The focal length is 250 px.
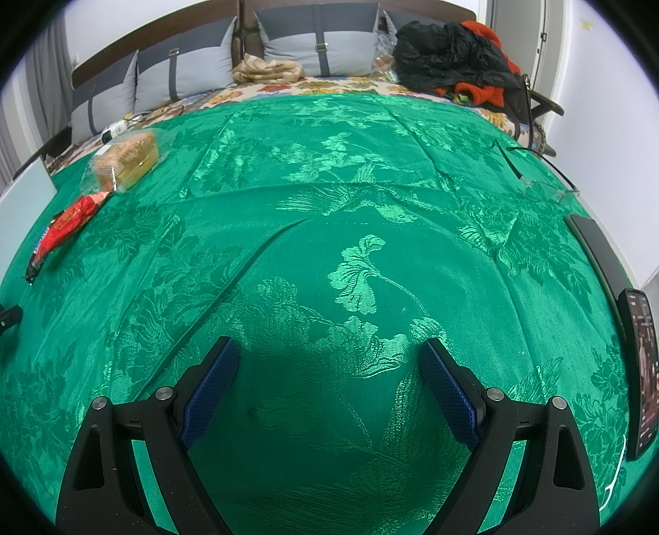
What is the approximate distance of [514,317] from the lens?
120 mm

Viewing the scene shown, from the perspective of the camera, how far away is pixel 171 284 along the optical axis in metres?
0.14

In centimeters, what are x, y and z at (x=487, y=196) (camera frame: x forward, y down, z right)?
(19.2, -7.0, 14.8)

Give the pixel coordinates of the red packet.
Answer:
(68,224)

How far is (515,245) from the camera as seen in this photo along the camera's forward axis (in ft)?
0.51

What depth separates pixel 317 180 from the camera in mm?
200

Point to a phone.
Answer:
(643, 371)

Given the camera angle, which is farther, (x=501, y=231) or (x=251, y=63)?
(x=251, y=63)

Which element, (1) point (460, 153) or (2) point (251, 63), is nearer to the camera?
(1) point (460, 153)

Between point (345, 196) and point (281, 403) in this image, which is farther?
point (345, 196)

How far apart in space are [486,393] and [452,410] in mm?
14

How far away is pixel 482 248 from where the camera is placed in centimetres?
15.3

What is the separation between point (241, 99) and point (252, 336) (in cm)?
86.0

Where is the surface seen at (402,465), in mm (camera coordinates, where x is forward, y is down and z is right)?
(82, 82, 32)

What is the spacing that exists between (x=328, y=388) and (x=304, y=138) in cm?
25.5

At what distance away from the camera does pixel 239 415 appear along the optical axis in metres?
0.10

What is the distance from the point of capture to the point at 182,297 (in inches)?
5.23

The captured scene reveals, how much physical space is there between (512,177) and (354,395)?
290 millimetres

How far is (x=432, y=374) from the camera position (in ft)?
0.31
